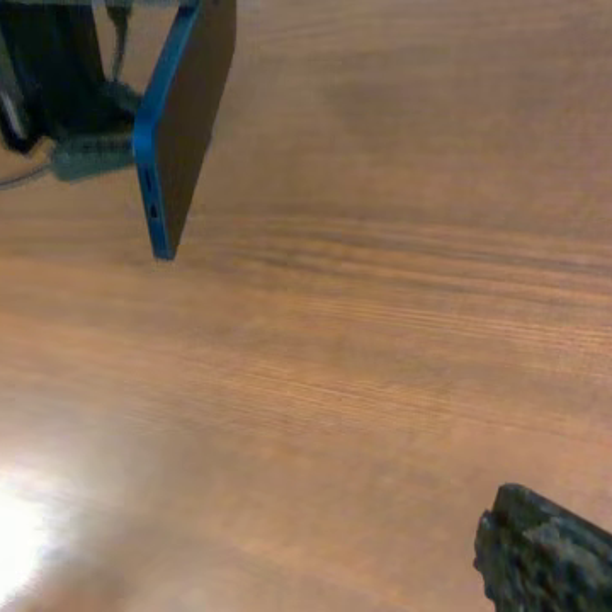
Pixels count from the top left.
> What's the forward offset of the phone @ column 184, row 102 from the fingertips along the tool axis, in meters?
Roughly 0.168 meters
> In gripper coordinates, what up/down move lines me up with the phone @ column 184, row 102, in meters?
Up 0.053 meters
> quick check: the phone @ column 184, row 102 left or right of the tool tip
Left
